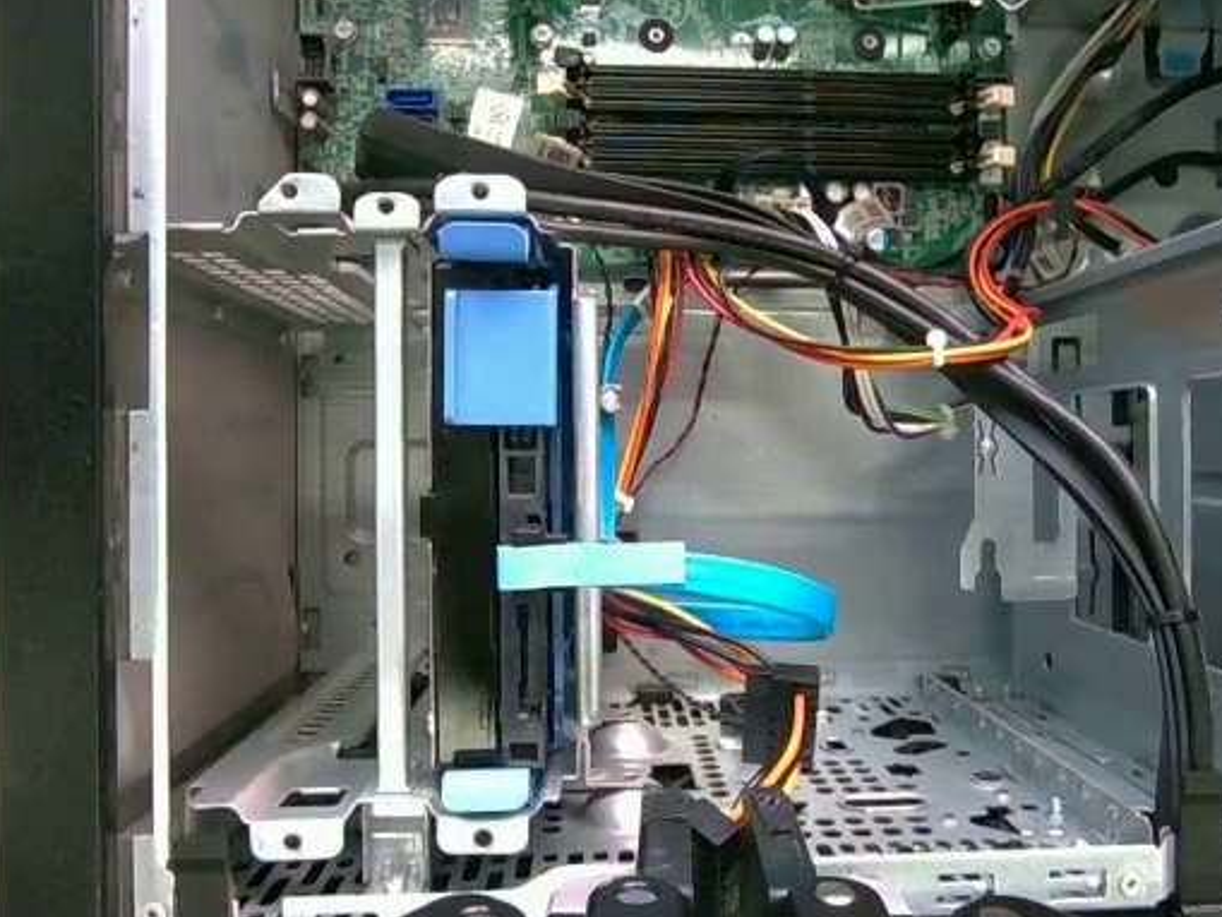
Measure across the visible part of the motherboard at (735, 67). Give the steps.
Real size ≈ 24.3 cm
Edges: (301, 67), (1004, 67)
Apparent size = 1004 − 301 = 703 px
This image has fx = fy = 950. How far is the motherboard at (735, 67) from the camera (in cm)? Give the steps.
Distance from the camera = focal length × real size ÷ apparent size = 950 × 24.3 ÷ 703 = 32.8 cm
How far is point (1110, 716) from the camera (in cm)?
27.4
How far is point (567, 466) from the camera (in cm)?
19.4
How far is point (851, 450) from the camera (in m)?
0.350
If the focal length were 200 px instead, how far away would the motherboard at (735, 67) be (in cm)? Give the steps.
Distance from the camera = focal length × real size ÷ apparent size = 200 × 24.3 ÷ 703 = 6.9 cm
